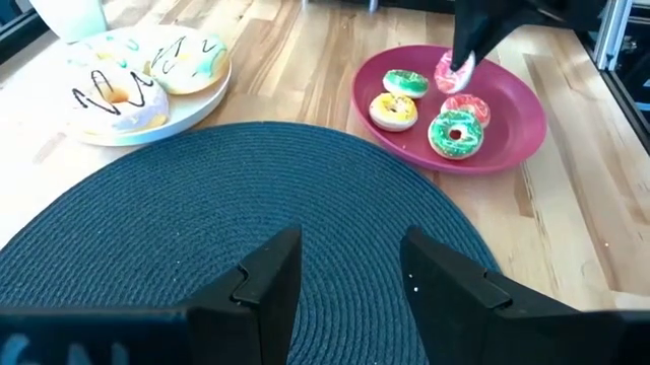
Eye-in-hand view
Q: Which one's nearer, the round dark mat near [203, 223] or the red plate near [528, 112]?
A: The round dark mat.
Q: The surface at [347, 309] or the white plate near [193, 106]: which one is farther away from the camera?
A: The white plate near [193, 106].
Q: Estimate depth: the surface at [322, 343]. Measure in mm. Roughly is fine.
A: 218 mm.
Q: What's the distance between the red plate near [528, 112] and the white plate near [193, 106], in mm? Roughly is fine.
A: 353 mm.
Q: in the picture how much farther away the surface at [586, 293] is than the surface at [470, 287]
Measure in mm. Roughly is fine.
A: 185 mm.
